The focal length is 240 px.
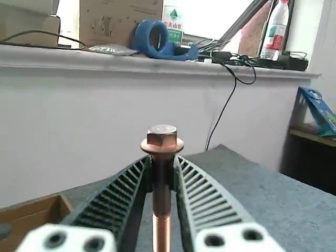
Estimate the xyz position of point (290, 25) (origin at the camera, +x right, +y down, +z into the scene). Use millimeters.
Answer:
(564, -461, 1085)

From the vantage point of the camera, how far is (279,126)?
1.011 metres

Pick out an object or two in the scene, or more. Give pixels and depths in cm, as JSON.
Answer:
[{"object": "bottle", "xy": [278, 24], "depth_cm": 81.6}, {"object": "copper bolt", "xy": [162, 209], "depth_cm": 11.2}, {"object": "box", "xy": [32, 209], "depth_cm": 32.4}, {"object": "blue tape roll", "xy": [152, 37], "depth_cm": 51.4}, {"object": "white ledge", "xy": [105, 57], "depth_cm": 41.6}]

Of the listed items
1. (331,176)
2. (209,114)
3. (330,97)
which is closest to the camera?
(209,114)

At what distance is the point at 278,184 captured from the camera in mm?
572

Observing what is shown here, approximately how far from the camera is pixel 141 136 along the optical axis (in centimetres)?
54.5

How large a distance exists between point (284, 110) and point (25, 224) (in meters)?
0.985

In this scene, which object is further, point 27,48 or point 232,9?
point 232,9

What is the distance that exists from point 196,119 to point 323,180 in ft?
2.830

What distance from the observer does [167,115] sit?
22.80 inches

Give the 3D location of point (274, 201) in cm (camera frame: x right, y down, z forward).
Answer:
(22.4, 15.9, 50.0)

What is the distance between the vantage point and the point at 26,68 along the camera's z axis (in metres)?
0.359

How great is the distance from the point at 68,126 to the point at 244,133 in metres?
0.618

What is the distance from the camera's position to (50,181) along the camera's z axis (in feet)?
1.435

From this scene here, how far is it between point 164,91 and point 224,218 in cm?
48.5

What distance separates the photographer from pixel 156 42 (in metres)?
0.529

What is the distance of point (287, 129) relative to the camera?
1.070 meters

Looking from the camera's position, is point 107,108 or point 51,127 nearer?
point 51,127
